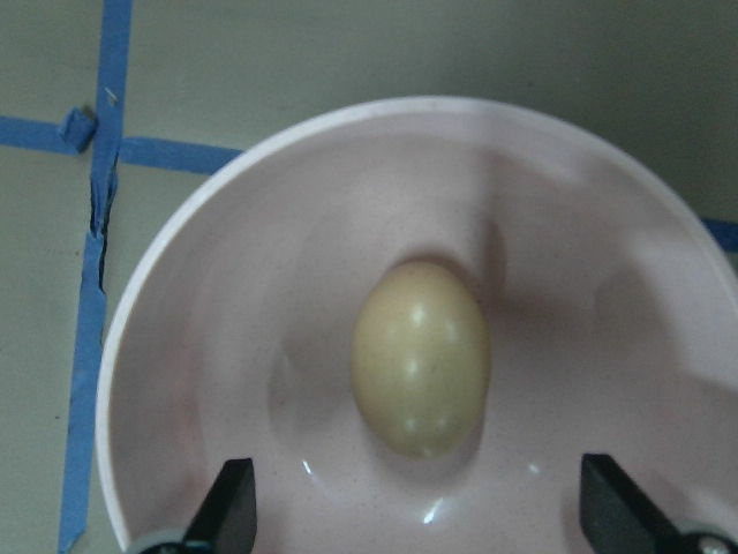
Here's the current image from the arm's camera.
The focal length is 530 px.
fingertips—the bowl at (150, 336) distance?
8.5 centimetres
Estimate the sideways and vertical offset of the egg at (421, 358) from the gripper's line of sight.
0.2 centimetres to the right, then 3.6 centimetres up
